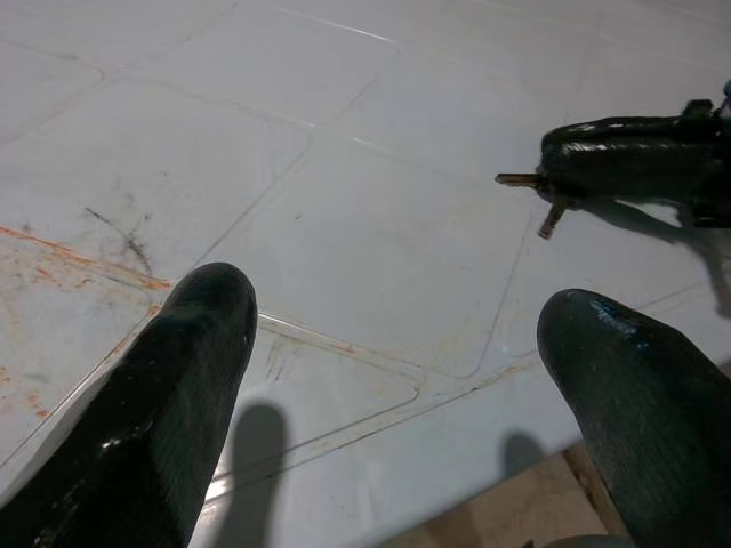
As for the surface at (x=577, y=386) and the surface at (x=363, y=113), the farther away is the surface at (x=363, y=113).
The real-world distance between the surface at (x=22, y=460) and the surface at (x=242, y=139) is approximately 15.3 cm.
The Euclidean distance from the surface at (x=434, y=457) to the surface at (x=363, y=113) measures 18.0 cm.
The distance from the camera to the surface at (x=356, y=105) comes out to 25.5 cm.
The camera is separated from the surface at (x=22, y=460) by 12.4 cm.
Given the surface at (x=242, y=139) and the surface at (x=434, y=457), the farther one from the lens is the surface at (x=242, y=139).
